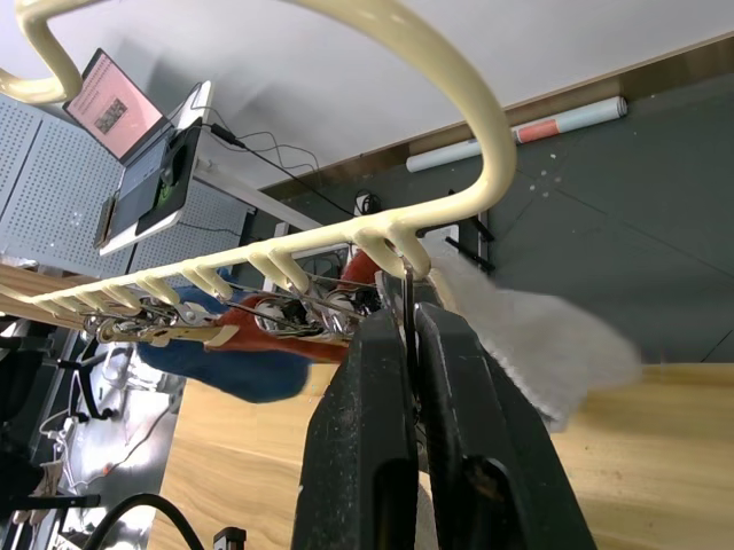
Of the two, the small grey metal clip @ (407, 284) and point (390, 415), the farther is the small grey metal clip @ (407, 284).
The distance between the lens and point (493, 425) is 6.3 centimeters.
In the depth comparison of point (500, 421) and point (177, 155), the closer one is point (500, 421).
